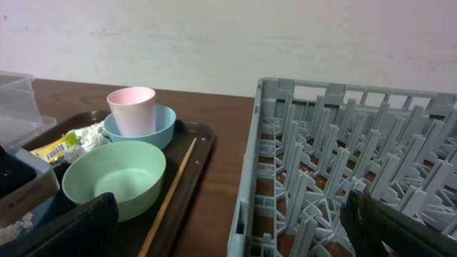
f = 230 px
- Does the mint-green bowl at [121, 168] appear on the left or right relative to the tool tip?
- left
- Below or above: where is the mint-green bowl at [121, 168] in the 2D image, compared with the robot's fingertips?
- above
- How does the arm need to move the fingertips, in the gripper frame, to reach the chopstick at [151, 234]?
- left: 8.4 cm, down: 14.5 cm and forward: 11.3 cm
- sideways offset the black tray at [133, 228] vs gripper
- left: 10.7 cm
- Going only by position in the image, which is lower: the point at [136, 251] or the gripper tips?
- the point at [136, 251]
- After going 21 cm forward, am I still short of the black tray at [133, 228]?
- no
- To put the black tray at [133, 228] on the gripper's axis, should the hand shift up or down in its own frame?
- down
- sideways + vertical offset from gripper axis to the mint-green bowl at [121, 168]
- left: 15.5 cm and down: 12.5 cm
